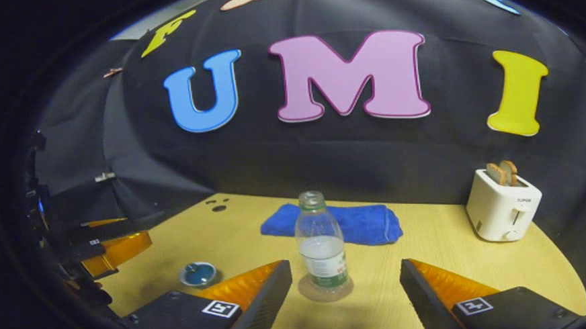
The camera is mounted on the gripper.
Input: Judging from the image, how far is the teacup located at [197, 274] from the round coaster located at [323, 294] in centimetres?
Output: 25.0 centimeters.
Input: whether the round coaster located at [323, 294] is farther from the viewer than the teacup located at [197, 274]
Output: No.
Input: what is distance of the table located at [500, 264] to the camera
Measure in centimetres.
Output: 18.0 centimeters.
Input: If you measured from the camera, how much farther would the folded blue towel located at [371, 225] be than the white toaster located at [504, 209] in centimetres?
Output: 20.0 centimeters.
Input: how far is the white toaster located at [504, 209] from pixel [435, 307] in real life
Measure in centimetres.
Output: 38.2 centimeters.
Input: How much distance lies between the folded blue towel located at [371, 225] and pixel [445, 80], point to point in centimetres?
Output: 41.5 centimeters.
